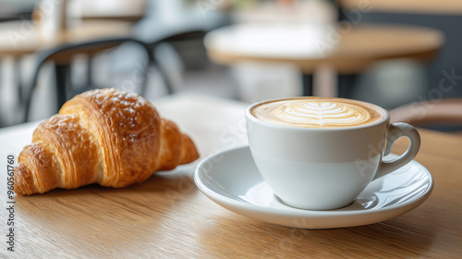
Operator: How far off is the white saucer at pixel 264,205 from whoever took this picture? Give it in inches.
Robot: 22.3 in
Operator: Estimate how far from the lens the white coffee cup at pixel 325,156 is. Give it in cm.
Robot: 53.0 cm
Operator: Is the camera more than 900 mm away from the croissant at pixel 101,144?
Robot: no
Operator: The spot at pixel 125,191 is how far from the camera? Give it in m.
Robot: 0.614 m
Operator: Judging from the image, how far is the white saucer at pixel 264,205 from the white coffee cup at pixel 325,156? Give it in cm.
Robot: 6.4 cm
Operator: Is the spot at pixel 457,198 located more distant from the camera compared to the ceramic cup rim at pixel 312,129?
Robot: yes
